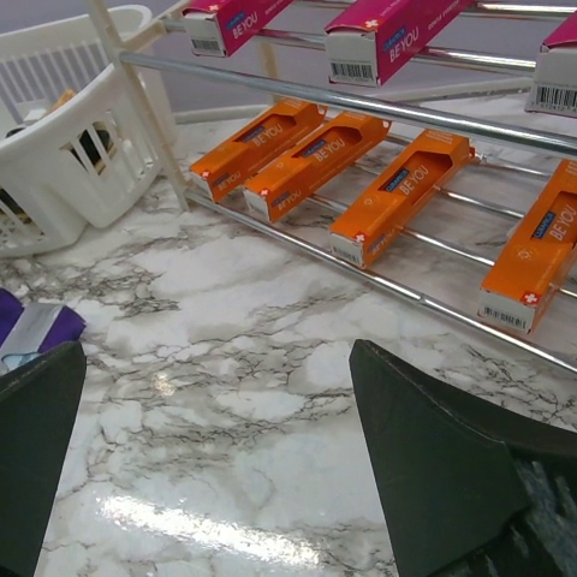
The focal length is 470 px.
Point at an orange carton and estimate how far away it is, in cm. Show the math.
Position in the image: (539, 255)
Edge pixels: (518, 226), (575, 260)
Apparent size = √((575 − 518)² + (260 − 226)²) = 66 px
True size ≈ 4.5 cm
Distance = focal length × true size / apparent size = 470 × 4.5 / 66 = 32.0 cm
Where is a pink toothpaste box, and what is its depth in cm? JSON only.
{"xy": [376, 35], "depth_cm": 24.2}
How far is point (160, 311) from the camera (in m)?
0.477
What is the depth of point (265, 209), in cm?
45.0
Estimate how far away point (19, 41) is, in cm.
67.5
